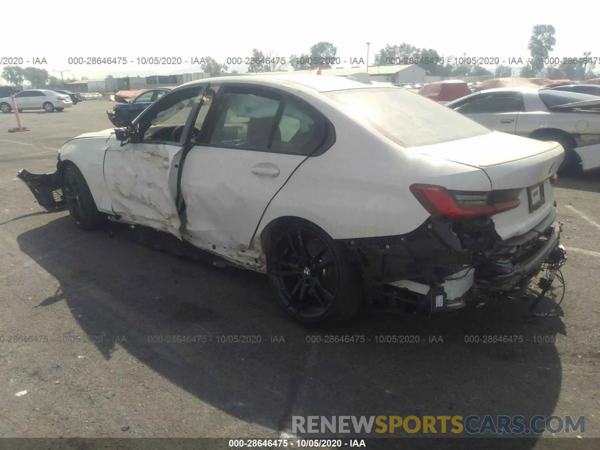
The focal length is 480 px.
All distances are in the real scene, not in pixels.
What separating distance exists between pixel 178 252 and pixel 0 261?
73.8 inches

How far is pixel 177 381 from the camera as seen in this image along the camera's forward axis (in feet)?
9.71

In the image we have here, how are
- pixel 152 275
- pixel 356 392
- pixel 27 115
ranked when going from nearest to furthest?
pixel 356 392 < pixel 152 275 < pixel 27 115

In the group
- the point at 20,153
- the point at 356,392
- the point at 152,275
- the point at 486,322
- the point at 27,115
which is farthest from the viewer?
the point at 27,115

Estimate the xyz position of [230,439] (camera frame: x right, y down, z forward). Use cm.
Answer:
(-36, 112, 248)

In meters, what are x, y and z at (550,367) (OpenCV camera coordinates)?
(1.57, 0.89, 2.99)

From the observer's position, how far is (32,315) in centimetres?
378

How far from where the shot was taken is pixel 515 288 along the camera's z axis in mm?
3066

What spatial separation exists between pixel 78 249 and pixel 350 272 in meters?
3.39

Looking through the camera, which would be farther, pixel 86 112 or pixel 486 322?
pixel 86 112

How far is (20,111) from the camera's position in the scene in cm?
3219

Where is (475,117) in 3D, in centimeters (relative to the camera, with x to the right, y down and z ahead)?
(323, -198, 875)

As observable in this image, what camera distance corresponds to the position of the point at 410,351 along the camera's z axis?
127 inches

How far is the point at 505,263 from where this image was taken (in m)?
2.92

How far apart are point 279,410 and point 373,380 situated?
627 millimetres

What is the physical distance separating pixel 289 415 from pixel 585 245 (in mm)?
3857

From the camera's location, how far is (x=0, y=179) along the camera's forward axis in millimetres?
8648

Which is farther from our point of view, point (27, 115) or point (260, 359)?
point (27, 115)

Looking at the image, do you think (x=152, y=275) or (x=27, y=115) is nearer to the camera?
(x=152, y=275)

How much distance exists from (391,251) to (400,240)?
10cm

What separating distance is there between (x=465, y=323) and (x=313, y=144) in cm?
174

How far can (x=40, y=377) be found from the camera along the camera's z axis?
119 inches

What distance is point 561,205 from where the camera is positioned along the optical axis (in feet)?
21.2
